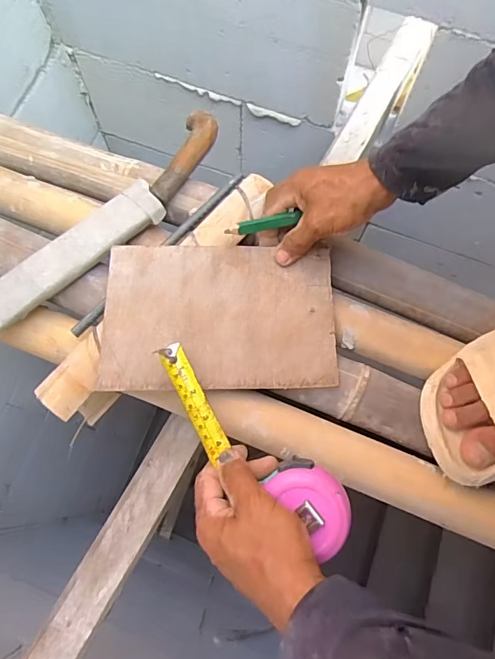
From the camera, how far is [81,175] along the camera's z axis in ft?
1.830

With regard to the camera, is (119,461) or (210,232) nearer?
(210,232)

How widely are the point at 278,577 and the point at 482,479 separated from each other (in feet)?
0.797

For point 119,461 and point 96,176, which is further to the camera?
point 119,461

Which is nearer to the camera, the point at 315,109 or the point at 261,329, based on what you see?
the point at 261,329

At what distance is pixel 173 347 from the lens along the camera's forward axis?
40.7 cm

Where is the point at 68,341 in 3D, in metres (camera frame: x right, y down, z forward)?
(-0.192, 0.013, 0.481)

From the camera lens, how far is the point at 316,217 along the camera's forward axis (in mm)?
426

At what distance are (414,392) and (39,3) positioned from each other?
0.811 m

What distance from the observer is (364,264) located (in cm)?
51.0

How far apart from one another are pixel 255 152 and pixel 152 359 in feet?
1.768

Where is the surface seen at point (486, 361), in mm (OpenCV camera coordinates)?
(231, 31, 434)

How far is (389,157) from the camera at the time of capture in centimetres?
38.7

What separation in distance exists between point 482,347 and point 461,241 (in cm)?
47.9

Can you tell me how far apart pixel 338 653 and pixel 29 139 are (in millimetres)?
614

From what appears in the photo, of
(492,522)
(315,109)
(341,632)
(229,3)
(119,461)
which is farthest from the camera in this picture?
(119,461)

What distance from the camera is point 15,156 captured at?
56.5 centimetres

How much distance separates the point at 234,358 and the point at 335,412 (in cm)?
12.7

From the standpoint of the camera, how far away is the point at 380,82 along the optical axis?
67.7 cm

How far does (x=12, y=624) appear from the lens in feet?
2.249

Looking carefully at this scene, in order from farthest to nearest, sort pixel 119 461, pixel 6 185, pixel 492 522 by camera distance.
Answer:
pixel 119 461, pixel 6 185, pixel 492 522

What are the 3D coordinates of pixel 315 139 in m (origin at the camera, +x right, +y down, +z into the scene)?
(0.115, -0.322, 0.758)

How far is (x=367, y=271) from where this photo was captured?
20.09 inches
